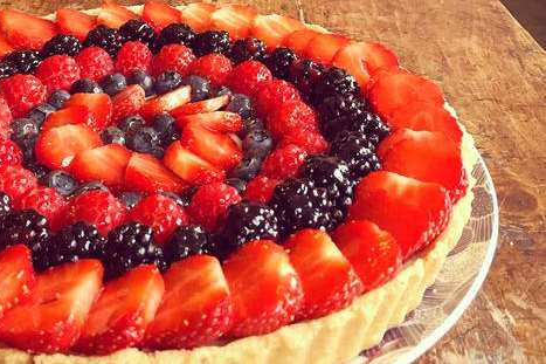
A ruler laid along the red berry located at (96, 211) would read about 1.9 centimetres.
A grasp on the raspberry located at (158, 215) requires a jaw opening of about 1.8 centimetres.
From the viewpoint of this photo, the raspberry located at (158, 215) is 44.6 centimetres away.
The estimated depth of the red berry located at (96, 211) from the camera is 44.8 centimetres.
